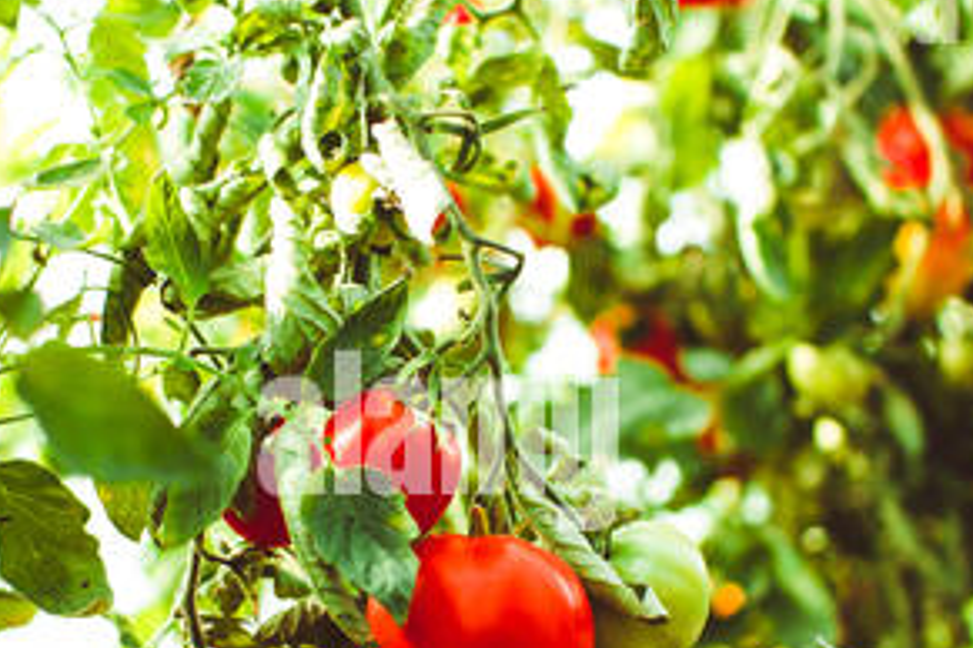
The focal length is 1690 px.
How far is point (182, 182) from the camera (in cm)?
58.4
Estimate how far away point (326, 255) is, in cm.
58.2
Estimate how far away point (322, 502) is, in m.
0.493
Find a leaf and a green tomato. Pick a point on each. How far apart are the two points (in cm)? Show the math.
Leaf: pixel (299, 526), depth ≈ 49.2 cm
Green tomato: pixel (670, 586), depth ≈ 58.0 cm
Difference across the image ≈ 12.3 cm
Depth difference = 58.0 - 49.2 = 8.8 cm
Straight-line distance = √(difference across the image² + depth difference²) = √(12.3² + 8.8²) = 15.1 cm
